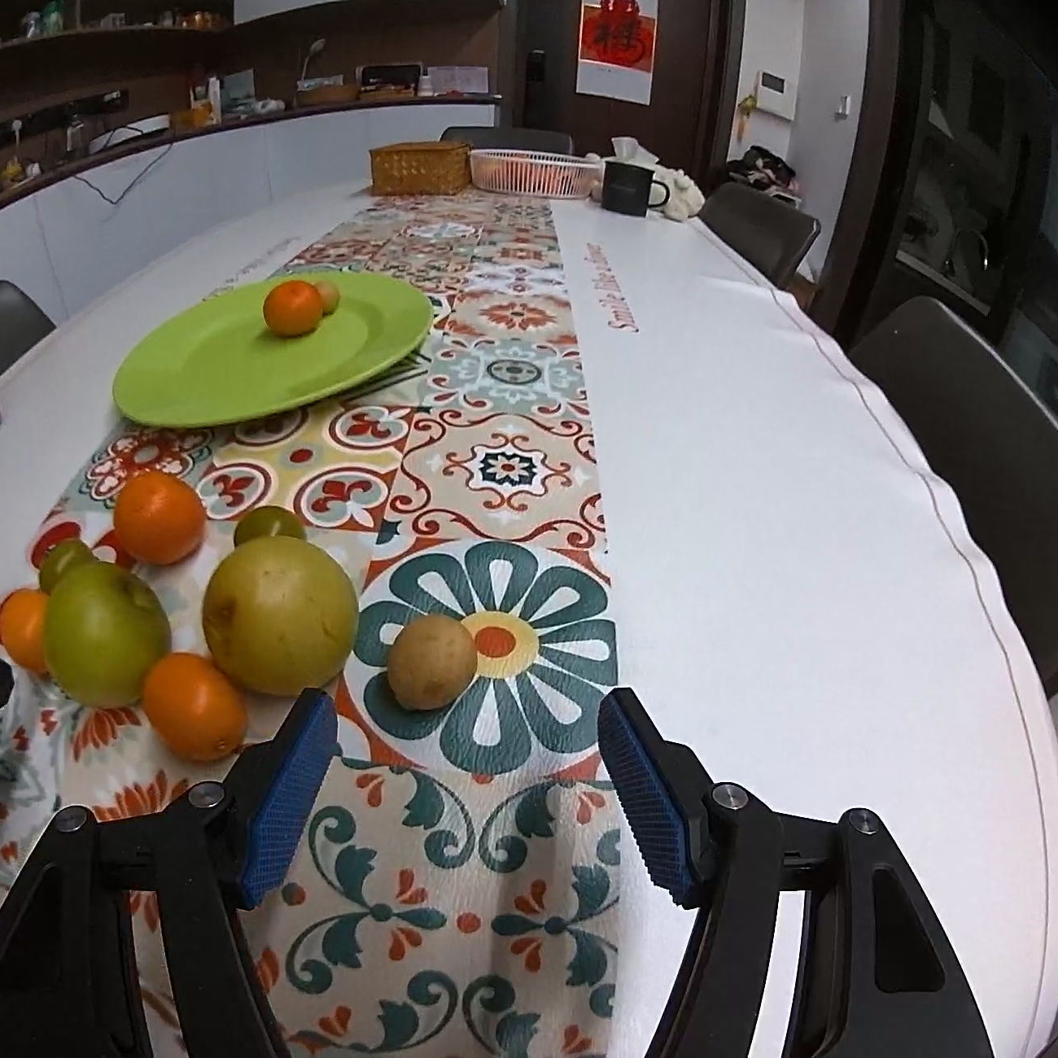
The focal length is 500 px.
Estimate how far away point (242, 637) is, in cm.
12.2
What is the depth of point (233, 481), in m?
0.22
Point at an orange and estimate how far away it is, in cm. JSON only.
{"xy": [195, 706], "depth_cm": 12.2}
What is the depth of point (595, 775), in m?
0.14
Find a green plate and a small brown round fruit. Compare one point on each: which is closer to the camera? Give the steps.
Green plate: at (213, 365), depth ≈ 28.4 cm
Small brown round fruit: at (435, 655), depth ≈ 14.0 cm
Depths: 14.0 < 28.4
Closer to the camera: small brown round fruit
